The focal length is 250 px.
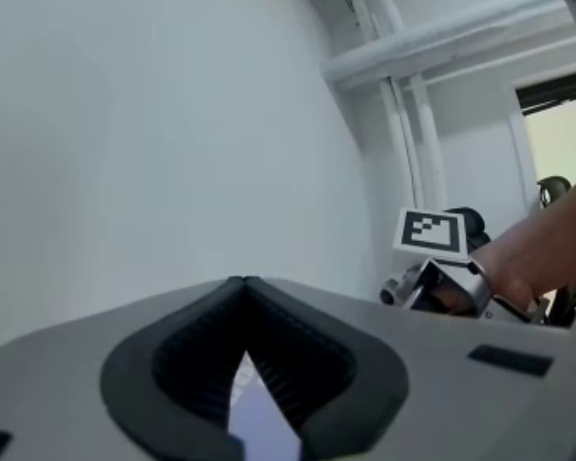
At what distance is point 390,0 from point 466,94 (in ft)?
2.583

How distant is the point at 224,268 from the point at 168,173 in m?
0.287

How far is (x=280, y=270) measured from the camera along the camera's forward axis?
88.2 cm

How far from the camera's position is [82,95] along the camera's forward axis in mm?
341

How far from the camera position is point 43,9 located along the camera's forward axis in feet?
0.747

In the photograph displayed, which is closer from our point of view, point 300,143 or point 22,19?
point 22,19

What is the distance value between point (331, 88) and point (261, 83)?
72.4cm

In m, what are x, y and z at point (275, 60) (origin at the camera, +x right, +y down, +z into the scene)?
(-0.032, -0.703, 0.911)

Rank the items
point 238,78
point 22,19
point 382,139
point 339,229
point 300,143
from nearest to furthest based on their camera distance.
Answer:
point 22,19 → point 238,78 → point 300,143 → point 339,229 → point 382,139

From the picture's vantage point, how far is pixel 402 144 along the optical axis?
1.494m

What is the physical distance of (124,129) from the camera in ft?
1.407

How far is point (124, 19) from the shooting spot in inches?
15.09

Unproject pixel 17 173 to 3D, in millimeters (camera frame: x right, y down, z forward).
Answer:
(-425, -58, 268)

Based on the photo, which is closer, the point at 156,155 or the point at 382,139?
the point at 156,155

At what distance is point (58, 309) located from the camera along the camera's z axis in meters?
0.341

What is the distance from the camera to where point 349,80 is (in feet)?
4.614

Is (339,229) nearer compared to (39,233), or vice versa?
(39,233)

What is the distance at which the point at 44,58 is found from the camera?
0.264 m

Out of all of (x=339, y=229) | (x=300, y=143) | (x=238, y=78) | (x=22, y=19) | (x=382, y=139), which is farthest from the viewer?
(x=382, y=139)

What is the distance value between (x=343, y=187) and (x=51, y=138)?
50.22 inches

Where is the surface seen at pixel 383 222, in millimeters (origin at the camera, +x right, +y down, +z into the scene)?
(627, -33, 1709)

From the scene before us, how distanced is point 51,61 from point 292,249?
88.1 cm

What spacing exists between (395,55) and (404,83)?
307 millimetres
